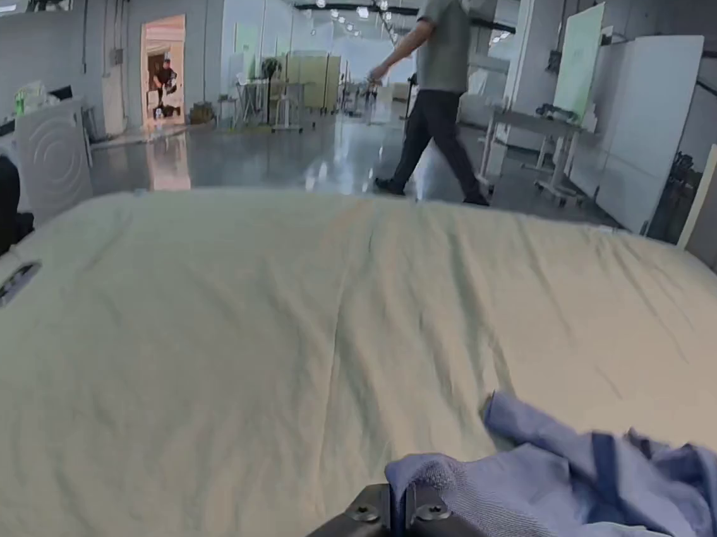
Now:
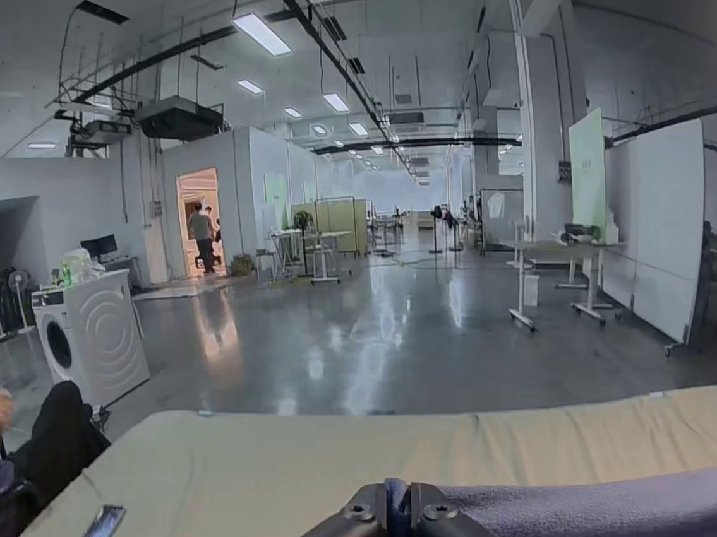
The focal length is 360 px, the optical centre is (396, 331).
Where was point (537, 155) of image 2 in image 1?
[530, 39]
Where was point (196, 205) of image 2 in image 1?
[160, 58]
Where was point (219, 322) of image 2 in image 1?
[172, 164]
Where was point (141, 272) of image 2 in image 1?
[96, 122]
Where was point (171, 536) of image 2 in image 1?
[79, 273]
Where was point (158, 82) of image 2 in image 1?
out of view
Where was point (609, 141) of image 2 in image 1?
[606, 38]
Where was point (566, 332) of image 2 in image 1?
[526, 203]
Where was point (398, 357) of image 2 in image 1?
hidden
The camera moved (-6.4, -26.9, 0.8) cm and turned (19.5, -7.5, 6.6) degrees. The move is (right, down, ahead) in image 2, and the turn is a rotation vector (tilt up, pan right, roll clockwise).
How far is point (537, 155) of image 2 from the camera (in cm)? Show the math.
Same point in image 1: (530, 39)
Lens distortion: too large to triangulate
Depth by eye ≈ 495.0 cm
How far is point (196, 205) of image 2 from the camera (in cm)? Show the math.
Same point in image 1: (160, 58)
Lens distortion: too large to triangulate
Depth by eye ≈ 618.1 cm
